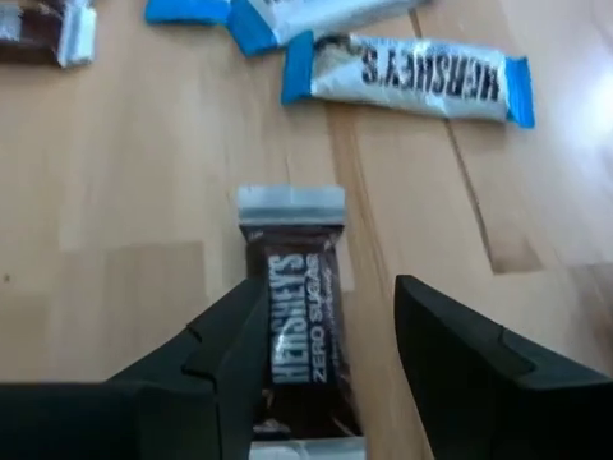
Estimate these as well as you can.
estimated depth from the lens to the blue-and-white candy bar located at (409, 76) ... 142 mm
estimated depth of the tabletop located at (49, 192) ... 128 mm
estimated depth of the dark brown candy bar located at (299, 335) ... 108 mm
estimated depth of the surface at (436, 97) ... 144 mm
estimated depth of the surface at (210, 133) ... 141 mm
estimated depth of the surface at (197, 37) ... 159 mm
